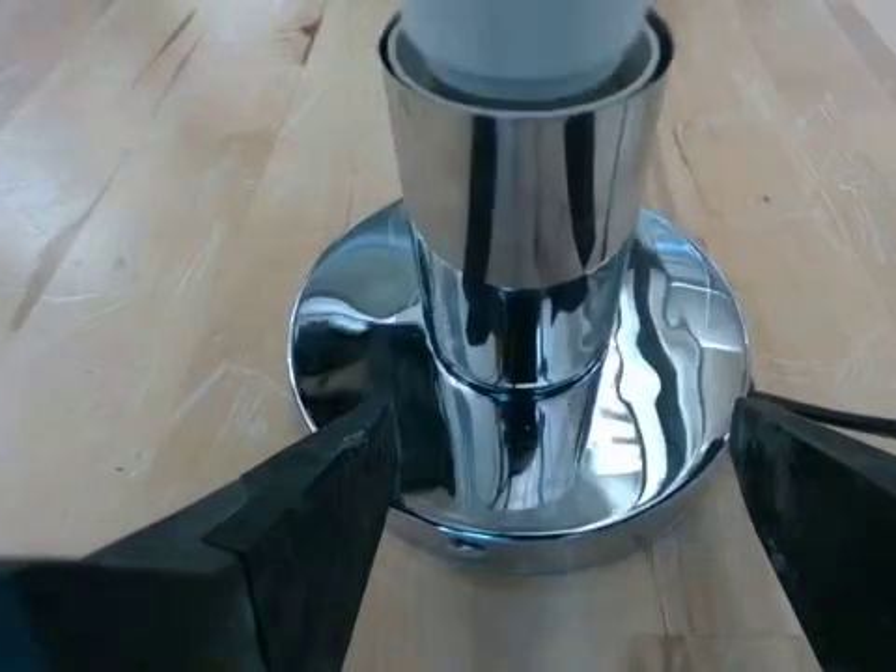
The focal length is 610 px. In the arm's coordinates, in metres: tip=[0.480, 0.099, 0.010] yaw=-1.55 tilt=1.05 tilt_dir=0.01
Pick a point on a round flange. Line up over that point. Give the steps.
Round flange: pixel (639, 419)
Going straight down, the gripper lands at: (558, 455)
Offset right in the image ≈ 0.017 m
Offset up in the image ≈ 0.009 m
Image right, in the arm's axes = (cos(yaw), sin(yaw)) = (cos(-1.55), sin(-1.55)) = (0.021, -1.000)
Image up, in the arm's axes = (-sin(yaw), cos(yaw)) = (1.000, 0.021)
Move = offset right × image right + offset up × image up = 0.017 × (0.021, -1.000) + 0.009 × (1.000, 0.021) = (0.009, -0.017) m
Goal = tip + move = (0.480, 0.099) + (0.009, -0.017) = (0.489, 0.082) m
Distance to move = √(0.009² + (-0.017)²) = 0.019 m
Lined up before the move (within 0.02 m)? 0.019 < 0.02, so yes
